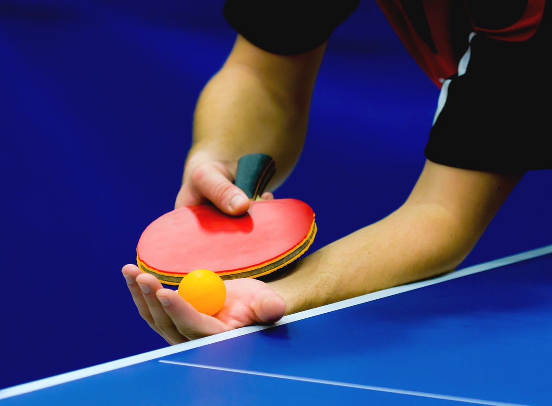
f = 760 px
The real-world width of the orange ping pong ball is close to four centimetres.
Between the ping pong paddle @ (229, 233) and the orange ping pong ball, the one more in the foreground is the orange ping pong ball.
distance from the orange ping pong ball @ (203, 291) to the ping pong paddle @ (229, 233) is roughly thirteen centimetres
